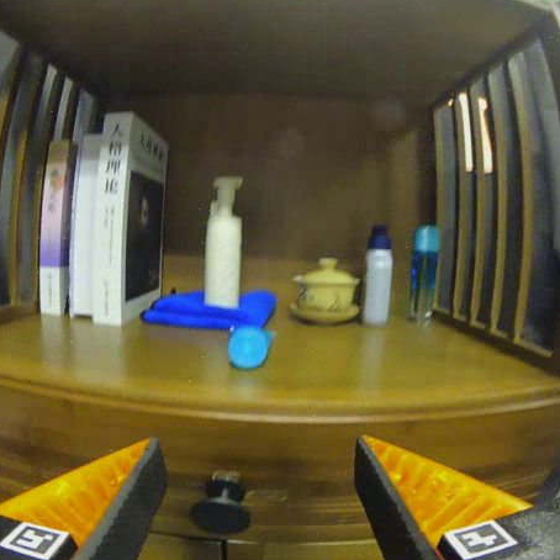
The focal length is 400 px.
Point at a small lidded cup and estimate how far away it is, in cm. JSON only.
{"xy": [327, 289], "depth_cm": 47.5}
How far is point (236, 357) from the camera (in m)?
0.305
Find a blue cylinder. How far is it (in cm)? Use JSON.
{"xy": [251, 347], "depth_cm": 30.6}
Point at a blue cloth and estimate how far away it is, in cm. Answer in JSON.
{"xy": [200, 310], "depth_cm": 45.0}
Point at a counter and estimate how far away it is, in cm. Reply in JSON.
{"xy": [322, 376], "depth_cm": 29.2}
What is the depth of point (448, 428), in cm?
23.0
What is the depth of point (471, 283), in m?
0.447
